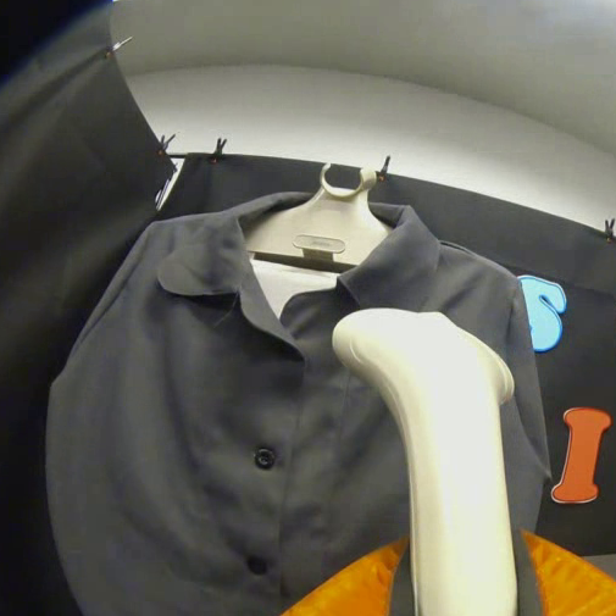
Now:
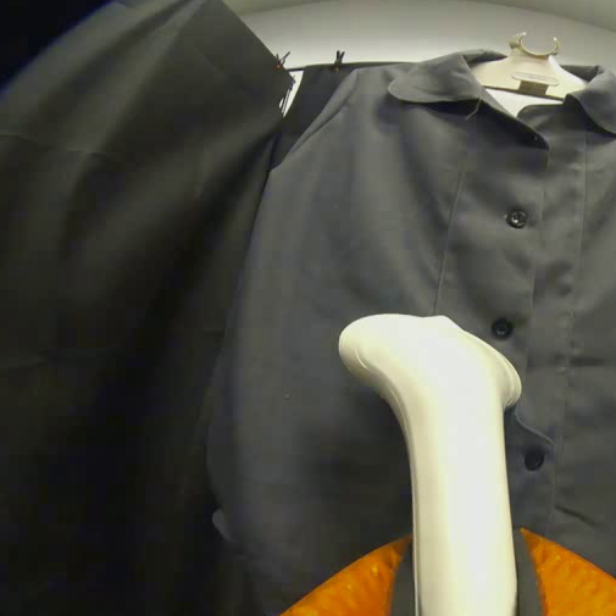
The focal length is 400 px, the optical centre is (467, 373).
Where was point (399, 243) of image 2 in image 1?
[156, 483]
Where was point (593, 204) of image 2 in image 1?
[350, 432]
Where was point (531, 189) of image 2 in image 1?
[280, 419]
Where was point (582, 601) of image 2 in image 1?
on the gripper
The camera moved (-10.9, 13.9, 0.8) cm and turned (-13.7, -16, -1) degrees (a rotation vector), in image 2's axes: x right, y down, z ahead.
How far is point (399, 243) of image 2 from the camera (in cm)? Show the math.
Same point in image 1: (156, 483)
Lens distortion: too large to triangulate
Estimated depth ~ 28.0 cm
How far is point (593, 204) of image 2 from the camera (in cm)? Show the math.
Same point in image 1: (350, 432)
Lens distortion: too large to triangulate
Estimated depth ~ 29.3 cm
